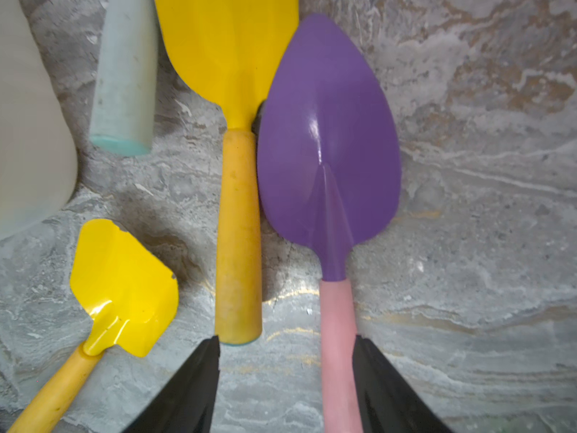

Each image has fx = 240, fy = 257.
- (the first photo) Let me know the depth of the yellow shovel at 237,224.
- 12.4 cm.
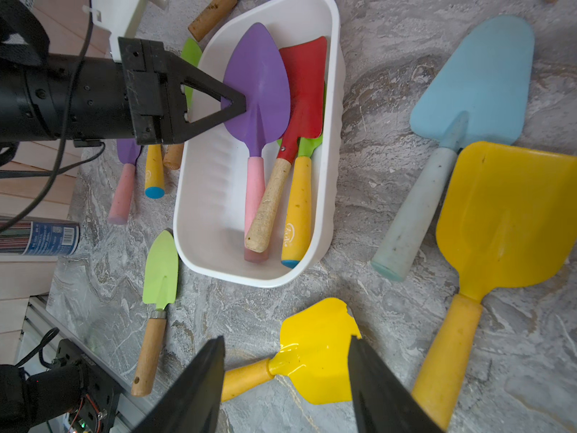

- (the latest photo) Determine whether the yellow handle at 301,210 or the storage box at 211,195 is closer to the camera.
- The yellow handle.
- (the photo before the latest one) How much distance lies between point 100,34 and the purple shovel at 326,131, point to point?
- 14.8 cm.
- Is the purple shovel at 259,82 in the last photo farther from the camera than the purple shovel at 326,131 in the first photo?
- Yes.
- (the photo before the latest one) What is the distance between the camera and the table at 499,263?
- 12.4 cm.
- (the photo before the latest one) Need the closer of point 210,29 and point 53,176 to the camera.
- Point 210,29.
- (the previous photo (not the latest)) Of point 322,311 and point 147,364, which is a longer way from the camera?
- Point 147,364.
